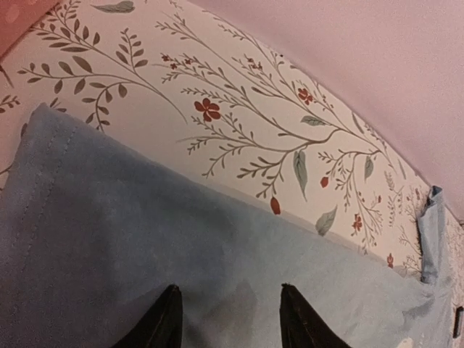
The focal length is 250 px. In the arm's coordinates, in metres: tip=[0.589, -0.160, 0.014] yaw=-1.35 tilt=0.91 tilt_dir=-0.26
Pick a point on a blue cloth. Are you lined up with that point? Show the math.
Blue cloth: at (104, 228)
Spot straight below the gripper: (215, 291)
Error right in the image: about -0.051 m
Error up in the image: about 0.026 m
Image right, in the arm's axes = (cos(yaw), sin(yaw)) = (cos(-1.35), sin(-1.35)) = (0.219, -0.976)
Image up, in the arm's axes = (-sin(yaw), cos(yaw)) = (0.976, 0.219)
Move = error right * image right + error up * image up = -0.051 * (0.219, -0.976) + 0.026 * (0.976, 0.219) = (0.014, 0.055) m
Target = tip + move = (0.589, -0.160) + (0.014, 0.055) = (0.603, -0.105) m
Length of the move = sqrt(0.014^2 + 0.055^2) = 0.057 m
Lined up (within 0.02 m)? 0.057 >= 0.02, so no
